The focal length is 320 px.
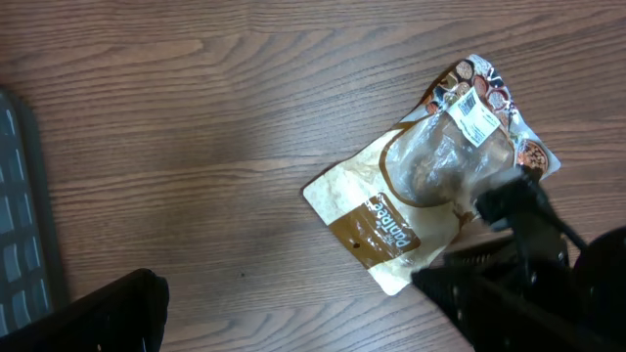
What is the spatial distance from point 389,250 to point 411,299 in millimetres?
70

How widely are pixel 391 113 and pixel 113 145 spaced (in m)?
0.279

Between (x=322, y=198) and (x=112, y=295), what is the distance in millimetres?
254

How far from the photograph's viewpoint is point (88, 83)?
300 millimetres

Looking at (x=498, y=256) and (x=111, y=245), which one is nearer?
(x=498, y=256)

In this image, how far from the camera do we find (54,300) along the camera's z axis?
0.896ft

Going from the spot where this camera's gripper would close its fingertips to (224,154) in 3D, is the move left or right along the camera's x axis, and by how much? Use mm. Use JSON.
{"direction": "left", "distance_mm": 89}

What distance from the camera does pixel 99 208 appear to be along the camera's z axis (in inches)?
12.17

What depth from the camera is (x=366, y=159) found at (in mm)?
327

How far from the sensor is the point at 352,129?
0.330 m

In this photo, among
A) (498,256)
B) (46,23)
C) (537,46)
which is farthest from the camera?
(537,46)

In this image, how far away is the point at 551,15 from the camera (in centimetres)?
34.4

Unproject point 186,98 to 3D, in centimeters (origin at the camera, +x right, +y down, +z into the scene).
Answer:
(-12.6, -7.7, 31.0)

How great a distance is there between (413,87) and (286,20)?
0.147 meters

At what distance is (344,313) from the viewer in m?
0.345

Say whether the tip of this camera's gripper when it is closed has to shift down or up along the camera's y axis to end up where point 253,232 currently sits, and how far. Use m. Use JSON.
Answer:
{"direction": "down", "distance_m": 0.024}

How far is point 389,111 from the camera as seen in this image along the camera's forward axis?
333 millimetres

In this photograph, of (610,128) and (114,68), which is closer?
(114,68)

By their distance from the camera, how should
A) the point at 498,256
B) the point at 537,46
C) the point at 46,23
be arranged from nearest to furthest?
the point at 498,256 < the point at 46,23 < the point at 537,46

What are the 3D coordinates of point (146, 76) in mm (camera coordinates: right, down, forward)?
(-163, -97, 305)

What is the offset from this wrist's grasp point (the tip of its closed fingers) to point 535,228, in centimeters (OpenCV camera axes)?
(15.7, 0.3, 12.8)

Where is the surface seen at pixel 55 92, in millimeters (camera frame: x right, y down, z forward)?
(-246, -80, 297)

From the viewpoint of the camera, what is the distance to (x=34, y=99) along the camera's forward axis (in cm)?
29.6

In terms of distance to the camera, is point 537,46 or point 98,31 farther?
point 537,46

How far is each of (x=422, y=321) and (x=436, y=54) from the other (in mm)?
293

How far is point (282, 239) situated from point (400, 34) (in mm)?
245

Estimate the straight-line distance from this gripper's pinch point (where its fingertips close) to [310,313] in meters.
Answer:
0.270
